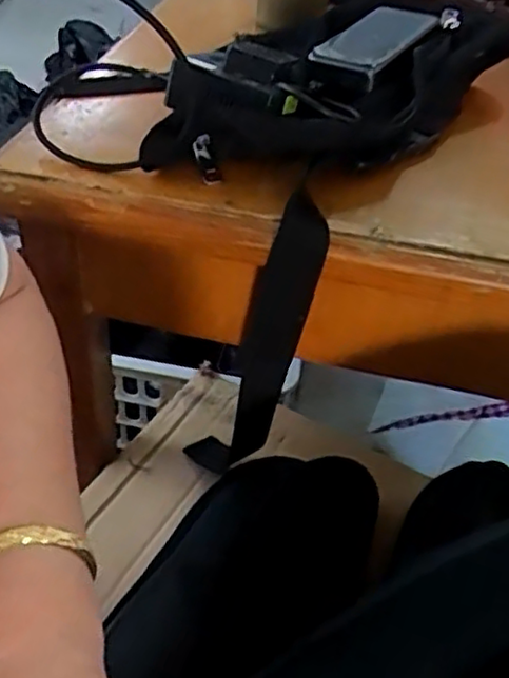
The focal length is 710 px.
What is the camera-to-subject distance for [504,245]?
15.97 inches

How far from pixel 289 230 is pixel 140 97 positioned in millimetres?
189

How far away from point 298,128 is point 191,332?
0.532 feet

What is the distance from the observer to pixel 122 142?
18.70 inches

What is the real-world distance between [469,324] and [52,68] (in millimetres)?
1688

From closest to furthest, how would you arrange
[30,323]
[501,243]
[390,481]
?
[30,323] < [501,243] < [390,481]

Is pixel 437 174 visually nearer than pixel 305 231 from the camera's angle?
No

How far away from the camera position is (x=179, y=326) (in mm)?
506

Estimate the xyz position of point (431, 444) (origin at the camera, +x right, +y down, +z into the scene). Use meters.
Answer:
(0.226, 0.134, 0.939)

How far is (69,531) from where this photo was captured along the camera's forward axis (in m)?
0.284

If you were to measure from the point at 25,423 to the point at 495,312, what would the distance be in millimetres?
271

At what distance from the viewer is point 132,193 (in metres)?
0.433

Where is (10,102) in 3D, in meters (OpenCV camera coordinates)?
(-0.521, -0.504, 1.470)

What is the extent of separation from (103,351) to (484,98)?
0.369m

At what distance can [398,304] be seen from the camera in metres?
0.428

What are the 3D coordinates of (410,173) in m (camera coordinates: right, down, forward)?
(0.099, -0.106, 0.455)

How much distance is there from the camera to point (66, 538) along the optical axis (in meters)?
0.282

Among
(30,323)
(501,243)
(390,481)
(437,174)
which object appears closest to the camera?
(30,323)

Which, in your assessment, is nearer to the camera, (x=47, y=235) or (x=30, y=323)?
(x=30, y=323)

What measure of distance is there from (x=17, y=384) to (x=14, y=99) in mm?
1342

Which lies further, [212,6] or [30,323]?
[212,6]

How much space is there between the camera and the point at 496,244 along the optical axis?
1.338 ft

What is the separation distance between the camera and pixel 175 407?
2.249ft
